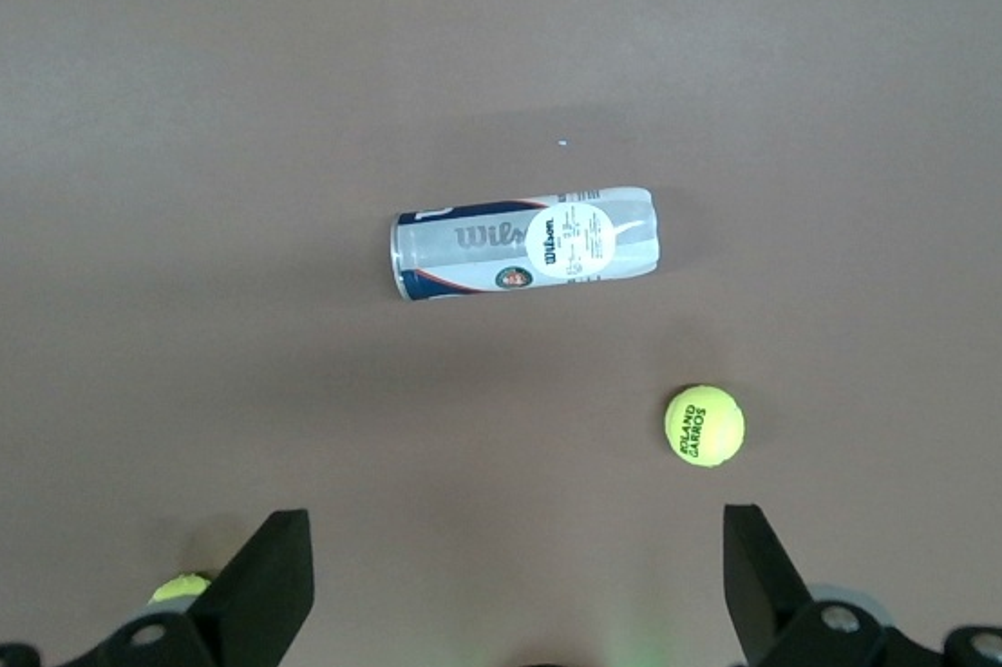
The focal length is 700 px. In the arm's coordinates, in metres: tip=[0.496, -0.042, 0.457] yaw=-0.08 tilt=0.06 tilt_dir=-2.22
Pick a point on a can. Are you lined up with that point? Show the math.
Can: at (579, 237)
Where the gripper would land: (563, 255)
Offset right in the image ≈ 0.013 m
Offset up in the image ≈ 0.013 m
Image right, in the arm's axes = (cos(yaw), sin(yaw)) = (cos(-0.08), sin(-0.08)) = (0.997, -0.080)
Image up, in the arm's axes = (-sin(yaw), cos(yaw)) = (0.080, 0.997)
Move = offset right × image right + offset up × image up = 0.013 × (0.997, -0.080) + 0.013 × (0.080, 0.997) = (0.014, 0.012) m
Target = tip + move = (0.496, -0.042) + (0.014, 0.012) = (0.510, -0.030) m
Length of the move = √(0.014² + 0.012²) = 0.018 m
Lined up (within 0.02 m)? 0.018 < 0.02, so yes
